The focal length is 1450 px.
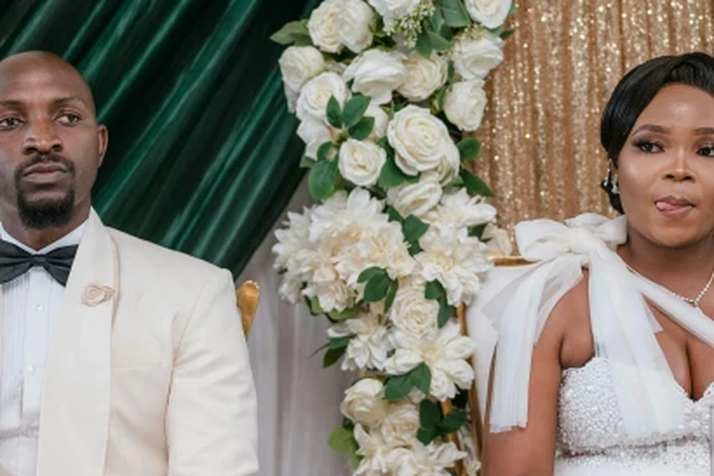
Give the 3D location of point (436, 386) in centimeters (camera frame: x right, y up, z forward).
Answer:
(19, -35, 342)

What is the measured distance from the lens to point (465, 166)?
3.77 m

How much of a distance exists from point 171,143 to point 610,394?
1.36 metres

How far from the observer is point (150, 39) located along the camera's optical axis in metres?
3.83

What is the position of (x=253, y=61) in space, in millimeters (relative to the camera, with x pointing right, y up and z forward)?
(-276, 469, 3888)

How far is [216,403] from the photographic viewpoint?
2962 mm

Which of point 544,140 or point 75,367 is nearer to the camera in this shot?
point 75,367

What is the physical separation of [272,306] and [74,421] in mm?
1194

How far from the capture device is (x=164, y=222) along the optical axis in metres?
3.85

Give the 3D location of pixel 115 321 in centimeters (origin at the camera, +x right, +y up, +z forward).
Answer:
(-50, -17, 299)

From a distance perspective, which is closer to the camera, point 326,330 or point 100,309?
point 100,309

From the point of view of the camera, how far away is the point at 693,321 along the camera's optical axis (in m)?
3.21

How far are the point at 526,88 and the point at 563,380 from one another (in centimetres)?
99

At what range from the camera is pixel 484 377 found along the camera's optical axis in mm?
3403

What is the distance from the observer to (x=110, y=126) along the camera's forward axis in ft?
12.6

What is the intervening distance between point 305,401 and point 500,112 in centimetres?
95

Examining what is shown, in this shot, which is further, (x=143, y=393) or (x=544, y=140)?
(x=544, y=140)

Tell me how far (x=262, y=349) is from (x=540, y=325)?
106cm

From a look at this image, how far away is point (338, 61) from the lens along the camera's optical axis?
362cm

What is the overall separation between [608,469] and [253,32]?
4.99 feet

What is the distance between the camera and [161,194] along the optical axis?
3837 millimetres
